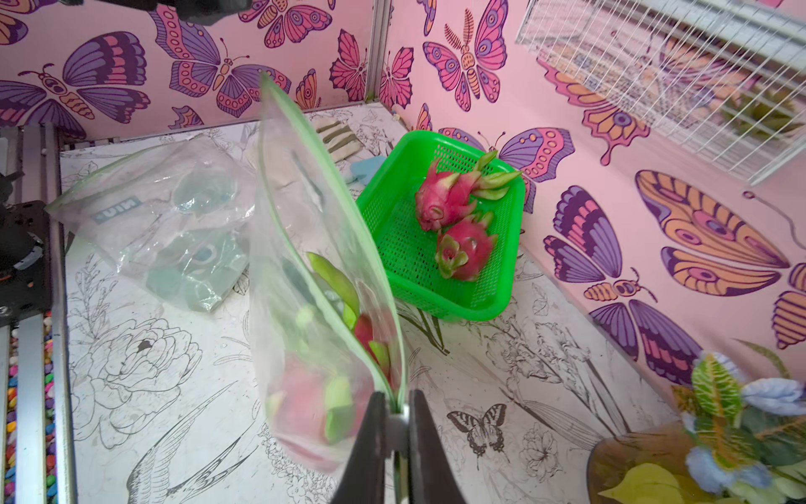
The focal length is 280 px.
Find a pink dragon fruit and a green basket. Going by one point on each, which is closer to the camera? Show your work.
Pink dragon fruit: pixel (466, 245), depth ≈ 44.8 cm
Green basket: pixel (407, 245), depth ≈ 54.6 cm
Comparison: 44.8 < 54.6
Closer: pink dragon fruit
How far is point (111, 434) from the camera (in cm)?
31.6
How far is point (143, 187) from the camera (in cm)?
51.5
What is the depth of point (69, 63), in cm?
51.8
